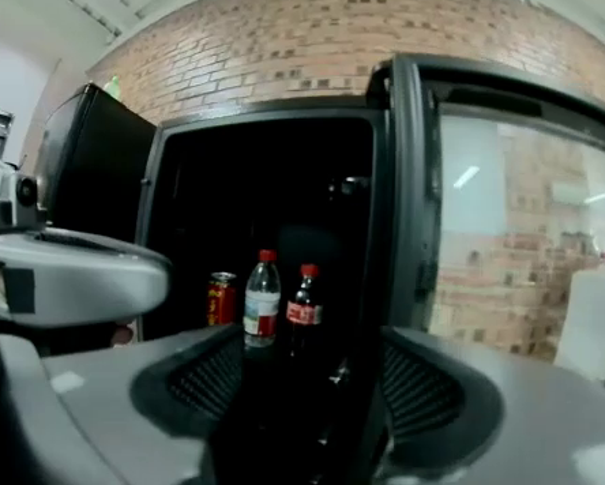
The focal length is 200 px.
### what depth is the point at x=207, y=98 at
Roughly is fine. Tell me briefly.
Depth: 71 cm.

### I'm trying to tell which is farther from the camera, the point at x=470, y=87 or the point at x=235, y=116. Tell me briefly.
the point at x=235, y=116

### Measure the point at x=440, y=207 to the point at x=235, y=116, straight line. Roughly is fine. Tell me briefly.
Somewhere around 26 cm.

